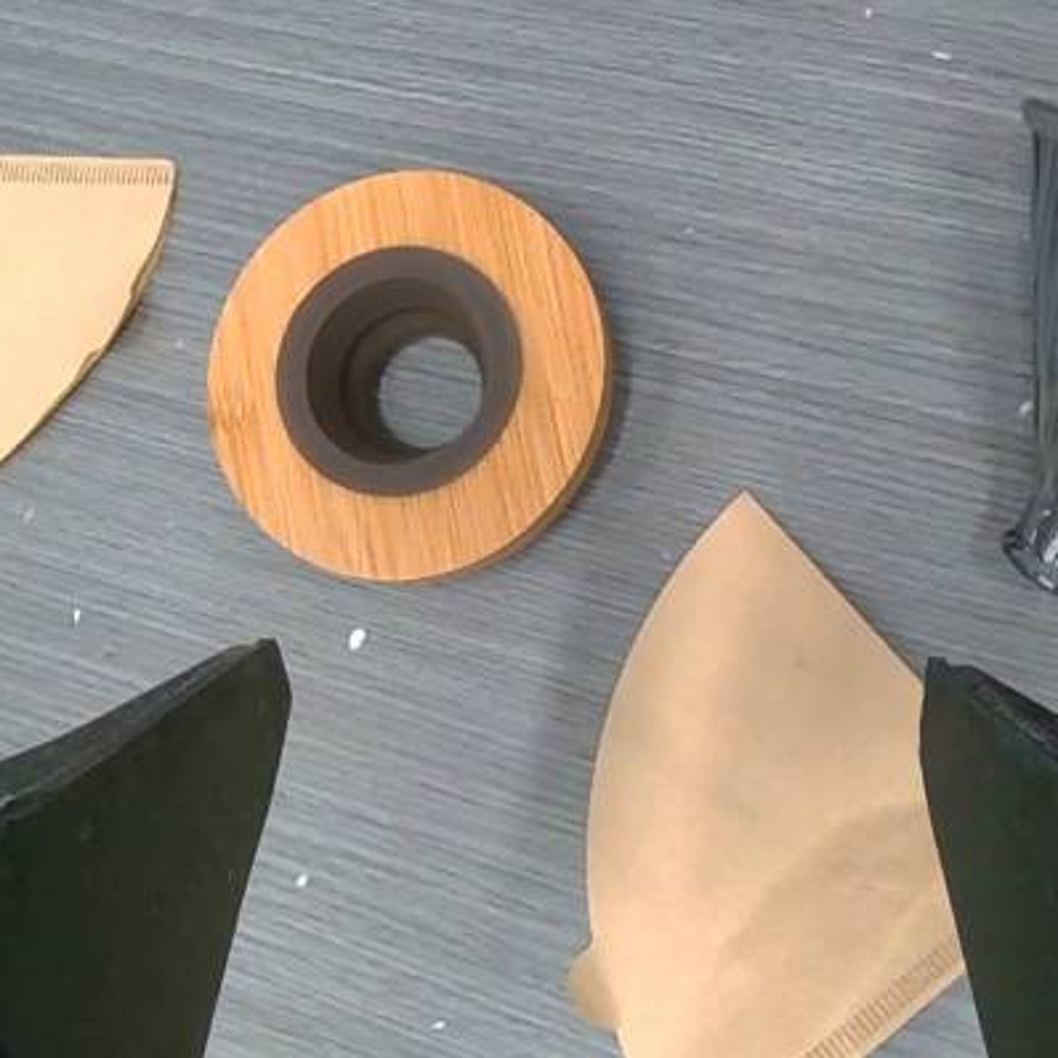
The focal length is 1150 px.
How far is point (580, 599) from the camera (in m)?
0.28
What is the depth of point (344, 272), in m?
0.28
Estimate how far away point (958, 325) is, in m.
0.28
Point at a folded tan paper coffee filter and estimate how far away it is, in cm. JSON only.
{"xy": [761, 817], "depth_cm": 27.0}
